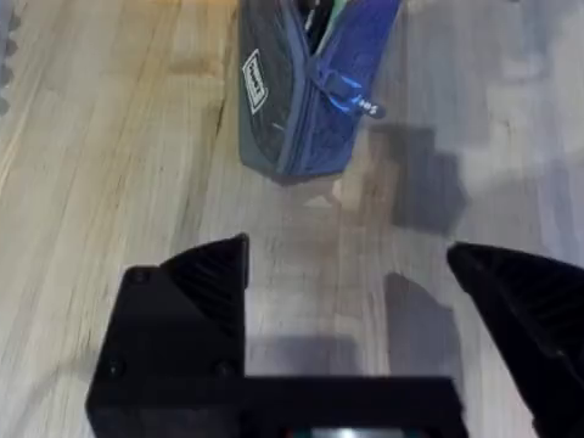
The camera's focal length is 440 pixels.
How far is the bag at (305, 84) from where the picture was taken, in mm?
That's 241 millimetres.
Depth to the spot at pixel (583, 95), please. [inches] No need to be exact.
Estimated at 14 inches.
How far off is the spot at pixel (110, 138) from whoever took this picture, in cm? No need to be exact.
Somewhere near 30 centimetres.
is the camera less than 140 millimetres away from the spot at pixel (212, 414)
yes
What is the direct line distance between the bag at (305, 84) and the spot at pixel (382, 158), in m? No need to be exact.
I'd say 0.10 metres.
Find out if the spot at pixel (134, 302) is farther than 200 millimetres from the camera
no
